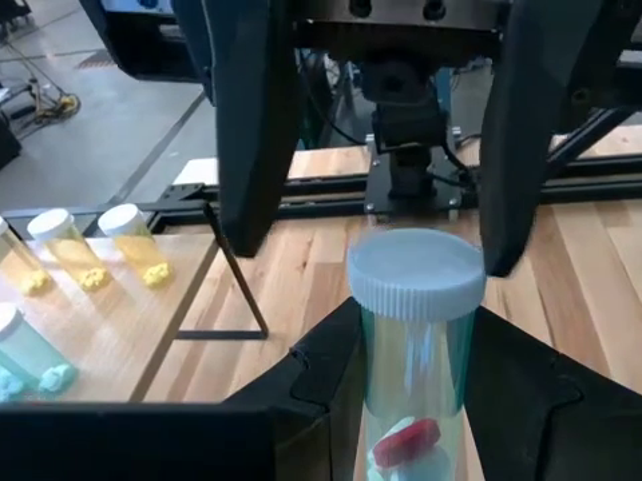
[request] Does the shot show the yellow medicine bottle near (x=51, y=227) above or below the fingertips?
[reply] Above
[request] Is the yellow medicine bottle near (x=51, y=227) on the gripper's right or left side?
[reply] left
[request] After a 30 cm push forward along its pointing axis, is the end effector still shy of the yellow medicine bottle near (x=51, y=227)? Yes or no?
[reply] No
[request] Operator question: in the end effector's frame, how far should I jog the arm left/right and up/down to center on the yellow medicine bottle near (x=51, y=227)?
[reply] 23.6 cm left, then 3.5 cm down
